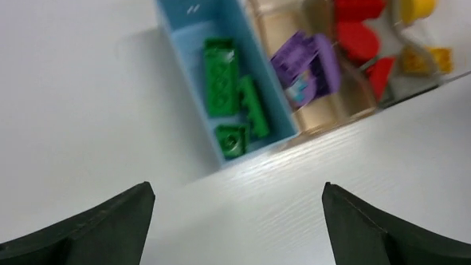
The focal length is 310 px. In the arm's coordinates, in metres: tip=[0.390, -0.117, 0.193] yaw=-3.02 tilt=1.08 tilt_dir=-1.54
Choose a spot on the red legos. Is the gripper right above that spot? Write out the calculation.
Red legos: at (359, 23)
Going straight down, the gripper lands at: (215, 203)
Offset right in the picture ≈ 0.156 m
Offset up in the picture ≈ 0.198 m
Picture right, in the arm's axes = (cos(yaw), sin(yaw)) = (cos(-3.02), sin(-3.02)) = (-0.993, -0.121)
Picture up, in the arm's axes = (-sin(yaw), cos(yaw)) = (0.121, -0.993)
Move = offset right * picture right + offset up * picture up = 0.156 * (-0.993, -0.121) + 0.198 * (0.121, -0.993) = (-0.131, -0.215) m
Goal = tip + move = (0.390, -0.117) + (-0.131, -0.215) = (0.259, -0.332) m
Length of the move = sqrt((-0.131)^2 + (-0.215)^2) = 0.252 m
Lined up (within 0.02 m)? 0.252 >= 0.02, so no
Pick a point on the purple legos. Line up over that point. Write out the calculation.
Purple legos: at (308, 68)
Going straight down, the gripper lands at: (215, 203)
Offset right in the picture ≈ 0.093 m
Offset up in the picture ≈ 0.140 m
Picture right, in the arm's axes = (cos(yaw), sin(yaw)) = (cos(-3.02), sin(-3.02)) = (-0.993, -0.121)
Picture up, in the arm's axes = (-sin(yaw), cos(yaw)) = (0.121, -0.993)
Move = offset right * picture right + offset up * picture up = 0.093 * (-0.993, -0.121) + 0.140 * (0.121, -0.993) = (-0.075, -0.150) m
Goal = tip + move = (0.390, -0.117) + (-0.075, -0.150) = (0.315, -0.267) m
Length of the move = sqrt((-0.075)^2 + (-0.150)^2) = 0.168 m
Already lined up (within 0.02 m)? 0.168 >= 0.02, so no
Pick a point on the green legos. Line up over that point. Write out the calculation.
Green legos: at (225, 87)
Going straight down, the gripper lands at: (215, 203)
Offset right in the picture ≈ 0.006 m
Offset up in the picture ≈ 0.117 m
Picture right, in the arm's axes = (cos(yaw), sin(yaw)) = (cos(-3.02), sin(-3.02)) = (-0.993, -0.121)
Picture up, in the arm's axes = (-sin(yaw), cos(yaw)) = (0.121, -0.993)
Move = offset right * picture right + offset up * picture up = 0.006 * (-0.993, -0.121) + 0.117 * (0.121, -0.993) = (0.008, -0.117) m
Goal = tip + move = (0.390, -0.117) + (0.008, -0.117) = (0.398, -0.234) m
Length of the move = sqrt(0.008^2 + (-0.117)^2) = 0.117 m
Already lined up (within 0.02 m)? 0.117 >= 0.02, so no
